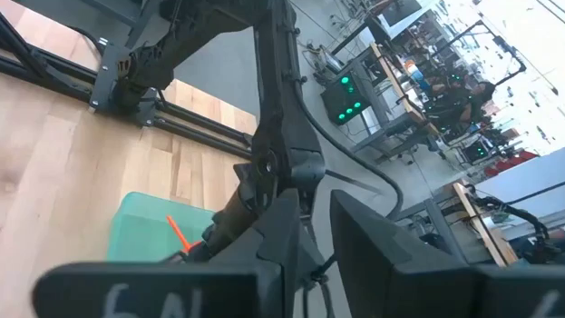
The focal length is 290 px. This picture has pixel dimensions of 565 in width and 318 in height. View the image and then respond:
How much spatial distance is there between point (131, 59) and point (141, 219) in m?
0.302

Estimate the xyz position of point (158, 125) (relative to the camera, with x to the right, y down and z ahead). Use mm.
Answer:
(-290, -77, 682)

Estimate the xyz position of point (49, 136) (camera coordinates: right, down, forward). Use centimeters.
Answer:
(-40.8, -3.9, 50.6)

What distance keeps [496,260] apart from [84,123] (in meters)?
3.424

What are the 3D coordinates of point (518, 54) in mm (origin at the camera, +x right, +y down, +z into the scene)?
(3132, -1379, 3858)

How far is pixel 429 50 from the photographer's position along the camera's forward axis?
13.094ft

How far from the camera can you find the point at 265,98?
13.27 inches

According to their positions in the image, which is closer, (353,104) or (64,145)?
(64,145)

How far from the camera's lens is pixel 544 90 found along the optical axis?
3775 mm

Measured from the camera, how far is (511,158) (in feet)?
12.618

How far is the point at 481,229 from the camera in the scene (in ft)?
9.536

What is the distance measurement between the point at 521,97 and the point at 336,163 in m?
2.765

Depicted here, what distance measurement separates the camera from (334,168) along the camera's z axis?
331.7cm

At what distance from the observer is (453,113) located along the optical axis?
353.9cm

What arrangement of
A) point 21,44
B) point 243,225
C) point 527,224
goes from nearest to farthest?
point 243,225
point 21,44
point 527,224

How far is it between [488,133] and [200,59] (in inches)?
152.32

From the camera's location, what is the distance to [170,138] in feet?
2.274

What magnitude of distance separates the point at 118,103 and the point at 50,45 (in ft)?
0.588

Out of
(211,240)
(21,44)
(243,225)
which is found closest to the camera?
(243,225)

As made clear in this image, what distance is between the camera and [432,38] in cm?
422.5

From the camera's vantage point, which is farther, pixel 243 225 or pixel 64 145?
pixel 64 145

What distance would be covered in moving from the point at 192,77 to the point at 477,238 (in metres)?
3.216

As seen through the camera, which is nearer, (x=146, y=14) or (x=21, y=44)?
(x=21, y=44)
